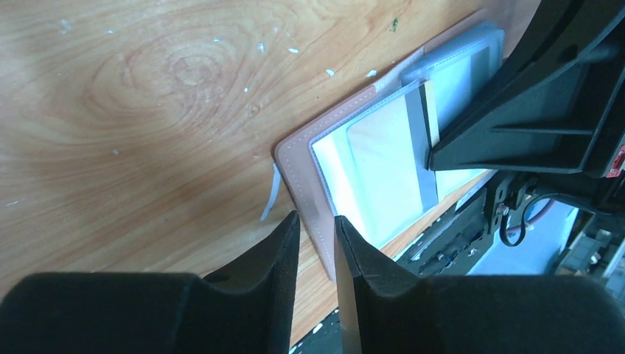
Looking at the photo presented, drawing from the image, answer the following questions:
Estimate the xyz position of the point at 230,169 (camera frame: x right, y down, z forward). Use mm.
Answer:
(-35, -4, 125)

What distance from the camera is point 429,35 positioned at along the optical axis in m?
0.170

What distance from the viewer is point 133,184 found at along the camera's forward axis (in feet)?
0.344

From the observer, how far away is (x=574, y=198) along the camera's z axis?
0.305 meters

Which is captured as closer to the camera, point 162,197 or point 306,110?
point 162,197

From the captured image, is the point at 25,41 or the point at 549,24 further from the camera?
the point at 549,24

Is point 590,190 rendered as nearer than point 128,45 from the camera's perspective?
No

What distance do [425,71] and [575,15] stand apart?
71 millimetres

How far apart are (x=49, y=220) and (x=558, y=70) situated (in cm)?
21.0

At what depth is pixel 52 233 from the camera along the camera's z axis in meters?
0.095

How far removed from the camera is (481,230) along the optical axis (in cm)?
31.9

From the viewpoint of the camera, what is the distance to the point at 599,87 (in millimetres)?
154

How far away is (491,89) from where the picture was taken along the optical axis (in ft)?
0.568

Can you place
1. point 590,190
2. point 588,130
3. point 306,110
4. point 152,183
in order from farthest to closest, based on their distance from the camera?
point 590,190 > point 588,130 > point 306,110 > point 152,183

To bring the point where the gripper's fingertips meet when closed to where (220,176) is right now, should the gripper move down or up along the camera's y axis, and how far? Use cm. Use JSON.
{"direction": "up", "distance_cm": 2.0}

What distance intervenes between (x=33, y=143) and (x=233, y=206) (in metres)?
0.066

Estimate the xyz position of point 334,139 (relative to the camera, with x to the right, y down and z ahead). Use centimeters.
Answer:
(0.7, -1.9, 14.9)

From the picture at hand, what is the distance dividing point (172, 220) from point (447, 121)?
153 millimetres

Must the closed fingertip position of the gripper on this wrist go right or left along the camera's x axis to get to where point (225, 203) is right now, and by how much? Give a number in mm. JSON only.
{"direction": "left", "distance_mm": 37}

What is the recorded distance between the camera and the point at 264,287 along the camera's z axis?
66 millimetres

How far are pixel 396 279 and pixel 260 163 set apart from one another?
78mm

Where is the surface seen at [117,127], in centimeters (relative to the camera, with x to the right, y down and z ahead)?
(-6.1, -1.6, 9.6)

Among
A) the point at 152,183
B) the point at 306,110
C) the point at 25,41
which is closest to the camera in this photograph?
the point at 25,41

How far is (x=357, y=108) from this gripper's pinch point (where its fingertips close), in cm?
5.7

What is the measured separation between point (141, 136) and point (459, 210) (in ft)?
0.849

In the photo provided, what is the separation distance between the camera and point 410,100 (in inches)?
6.55

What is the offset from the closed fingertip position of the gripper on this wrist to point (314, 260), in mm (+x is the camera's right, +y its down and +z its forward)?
(-1, 26, 29)
